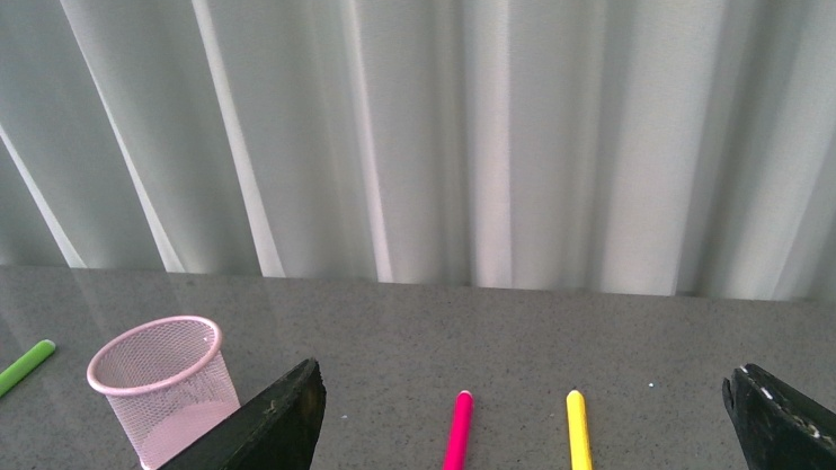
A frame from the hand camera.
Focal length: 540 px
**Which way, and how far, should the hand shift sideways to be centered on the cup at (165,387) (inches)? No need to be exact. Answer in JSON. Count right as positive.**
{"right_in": -8}

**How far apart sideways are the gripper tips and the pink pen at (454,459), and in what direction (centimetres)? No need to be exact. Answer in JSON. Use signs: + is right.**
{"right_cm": -3}

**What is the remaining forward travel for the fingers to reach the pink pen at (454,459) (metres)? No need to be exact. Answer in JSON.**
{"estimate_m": 0.20}

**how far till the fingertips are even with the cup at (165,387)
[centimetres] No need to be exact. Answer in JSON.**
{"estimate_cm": 18}

